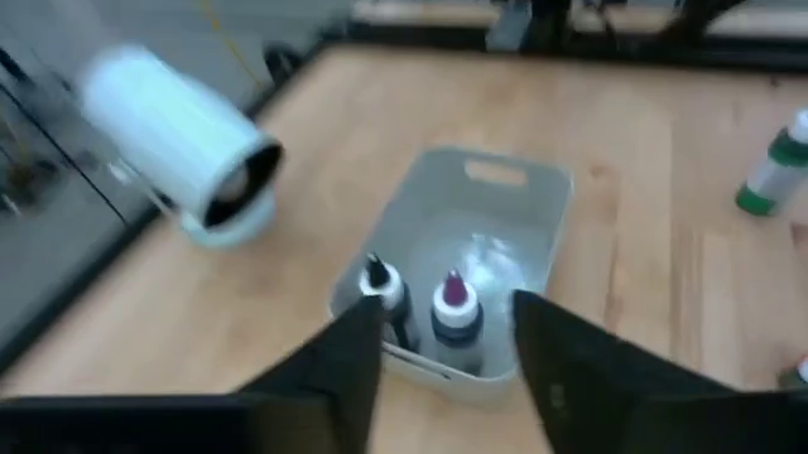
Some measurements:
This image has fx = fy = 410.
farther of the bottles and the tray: the tray
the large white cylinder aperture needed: 102 mm
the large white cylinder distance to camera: 345 mm
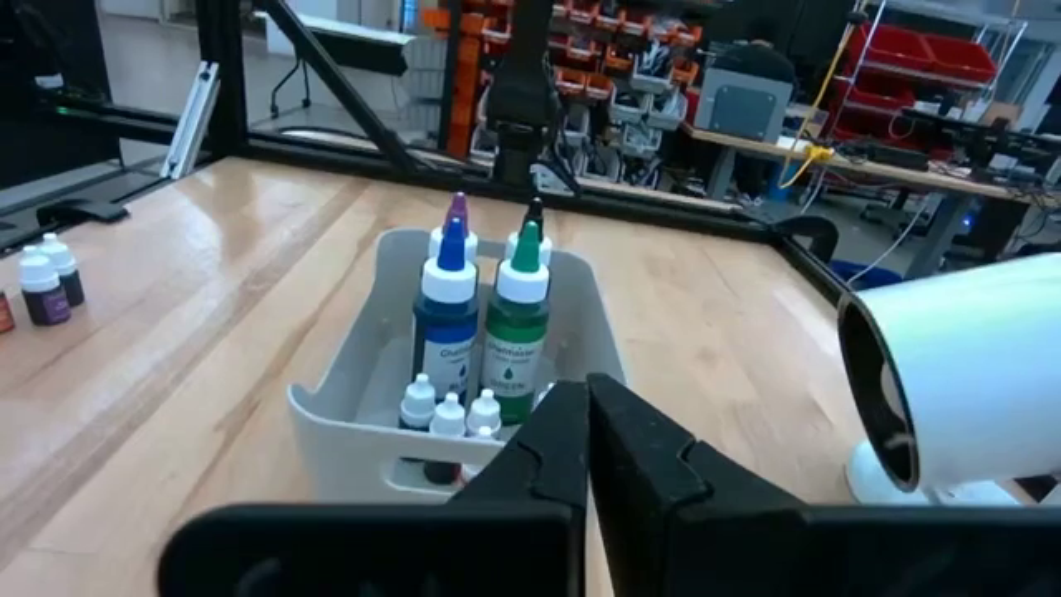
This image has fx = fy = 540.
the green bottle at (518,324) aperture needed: 33 mm
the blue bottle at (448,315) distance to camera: 278 mm
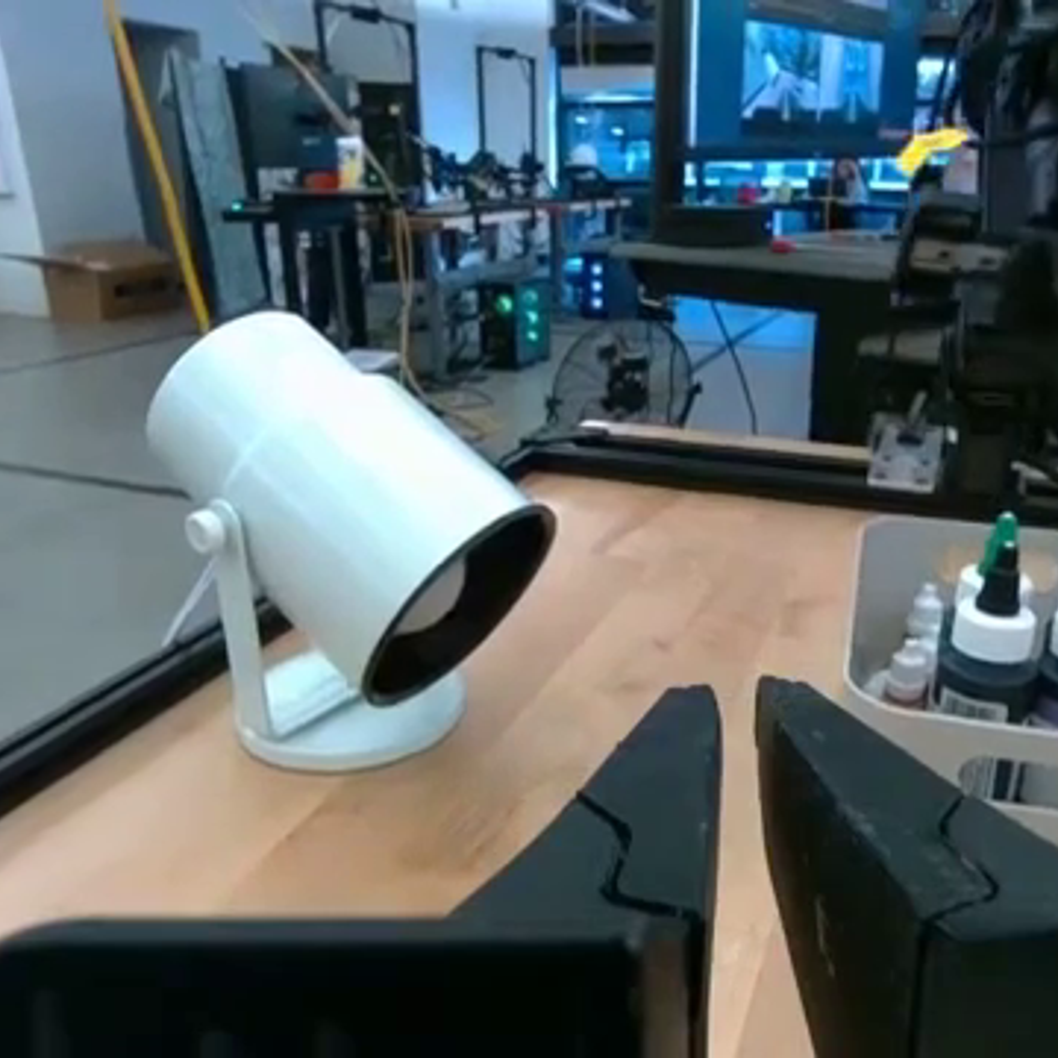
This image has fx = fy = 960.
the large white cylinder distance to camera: 366 mm
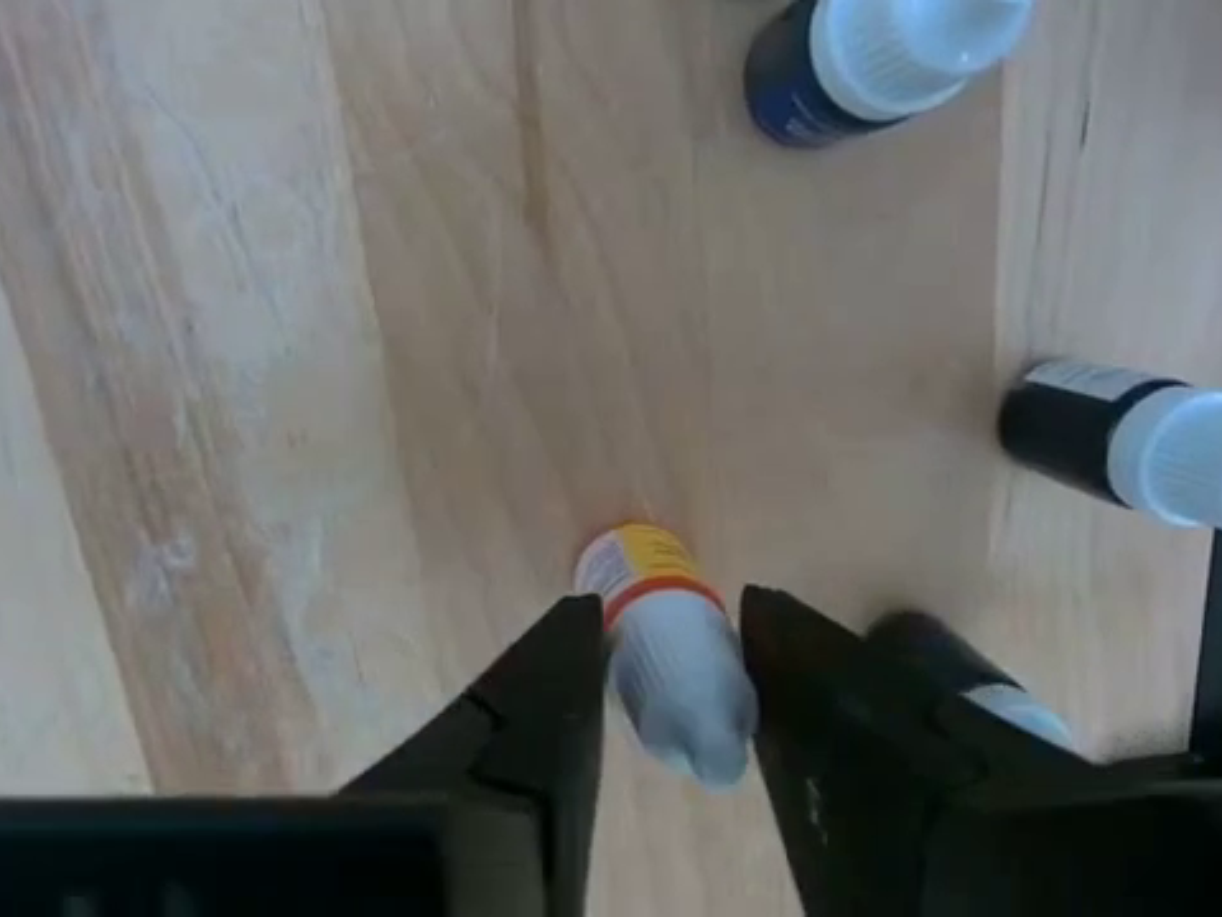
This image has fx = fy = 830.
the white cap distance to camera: 94 mm
